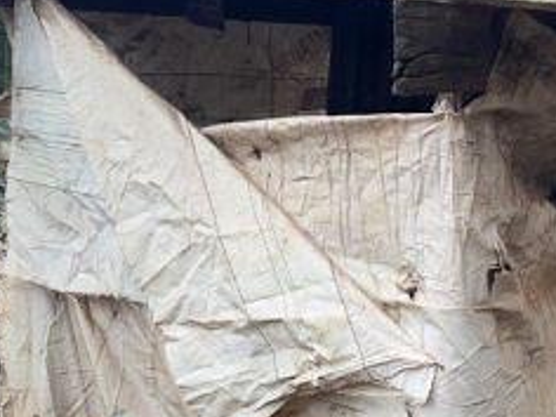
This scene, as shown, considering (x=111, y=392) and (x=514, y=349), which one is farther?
(x=111, y=392)

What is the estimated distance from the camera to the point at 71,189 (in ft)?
10.3

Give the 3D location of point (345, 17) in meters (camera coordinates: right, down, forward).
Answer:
(0.25, -0.70, 3.38)

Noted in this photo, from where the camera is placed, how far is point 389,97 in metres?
3.38

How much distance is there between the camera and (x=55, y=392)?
3284mm

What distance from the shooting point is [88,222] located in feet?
10.3

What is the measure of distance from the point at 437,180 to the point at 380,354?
0.52m

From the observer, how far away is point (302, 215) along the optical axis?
275cm

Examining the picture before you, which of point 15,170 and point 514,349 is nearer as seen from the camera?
point 514,349

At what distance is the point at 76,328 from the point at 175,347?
0.62 metres

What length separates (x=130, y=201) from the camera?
2916 millimetres

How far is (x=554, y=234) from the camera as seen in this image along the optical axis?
2.89 metres

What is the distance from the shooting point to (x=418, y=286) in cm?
254

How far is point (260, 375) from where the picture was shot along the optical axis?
8.85 feet

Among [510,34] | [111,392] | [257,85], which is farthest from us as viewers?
[257,85]

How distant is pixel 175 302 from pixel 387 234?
2.31ft

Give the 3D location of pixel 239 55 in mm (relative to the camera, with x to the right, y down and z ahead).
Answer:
(-177, -690, 4129)

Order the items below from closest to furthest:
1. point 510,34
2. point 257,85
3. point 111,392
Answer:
point 510,34
point 111,392
point 257,85

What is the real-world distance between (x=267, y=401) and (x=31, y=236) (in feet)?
3.78

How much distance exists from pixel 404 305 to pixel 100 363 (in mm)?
1238

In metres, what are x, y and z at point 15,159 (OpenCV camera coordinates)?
(-0.97, -0.18, 3.31)

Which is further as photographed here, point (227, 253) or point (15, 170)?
point (15, 170)

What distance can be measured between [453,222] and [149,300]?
3.32 ft
